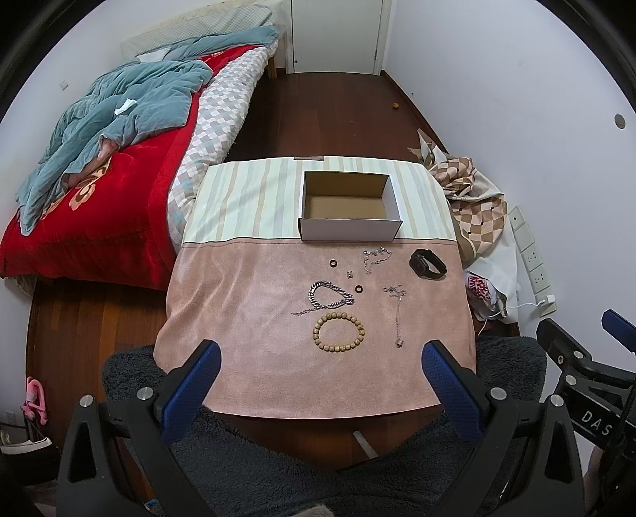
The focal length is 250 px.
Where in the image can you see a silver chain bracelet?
(328, 298)

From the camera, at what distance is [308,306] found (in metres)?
0.412

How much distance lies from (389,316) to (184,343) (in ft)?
1.197

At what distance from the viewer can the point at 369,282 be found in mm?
432

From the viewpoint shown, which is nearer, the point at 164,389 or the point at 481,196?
the point at 164,389

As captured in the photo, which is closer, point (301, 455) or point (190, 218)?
point (190, 218)

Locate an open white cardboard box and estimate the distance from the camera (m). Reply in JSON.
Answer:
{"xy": [349, 228], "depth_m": 0.428}

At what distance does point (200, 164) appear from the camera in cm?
54.7

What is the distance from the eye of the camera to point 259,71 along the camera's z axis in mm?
980

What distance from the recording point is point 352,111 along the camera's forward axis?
1461 mm

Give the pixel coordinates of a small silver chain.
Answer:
(375, 256)

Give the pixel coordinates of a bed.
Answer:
(99, 159)

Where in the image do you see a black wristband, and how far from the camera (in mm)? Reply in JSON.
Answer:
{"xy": [427, 265], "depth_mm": 417}

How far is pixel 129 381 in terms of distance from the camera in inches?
10.23

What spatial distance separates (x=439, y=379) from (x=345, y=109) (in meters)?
1.823

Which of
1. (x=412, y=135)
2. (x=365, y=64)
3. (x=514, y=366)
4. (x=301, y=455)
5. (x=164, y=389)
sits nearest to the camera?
(x=164, y=389)

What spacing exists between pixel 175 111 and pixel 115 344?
38.50 inches

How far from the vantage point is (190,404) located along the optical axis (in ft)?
0.245

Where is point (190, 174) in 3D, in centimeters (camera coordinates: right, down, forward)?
(-32.4, -24.1, 51.5)

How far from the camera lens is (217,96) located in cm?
69.6

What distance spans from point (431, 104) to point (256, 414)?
1799mm

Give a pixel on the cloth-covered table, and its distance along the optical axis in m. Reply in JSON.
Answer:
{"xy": [247, 358], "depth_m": 0.370}

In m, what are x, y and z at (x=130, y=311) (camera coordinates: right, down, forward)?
(-0.851, 0.186, 0.841)
